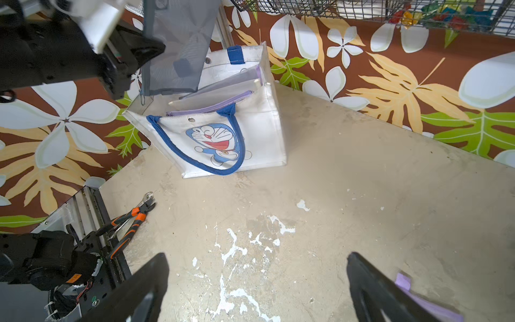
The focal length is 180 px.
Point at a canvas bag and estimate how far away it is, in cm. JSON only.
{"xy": [254, 146], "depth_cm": 45.0}
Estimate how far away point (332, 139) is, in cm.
50.7
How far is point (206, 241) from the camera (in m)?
0.430
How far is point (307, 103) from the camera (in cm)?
61.0
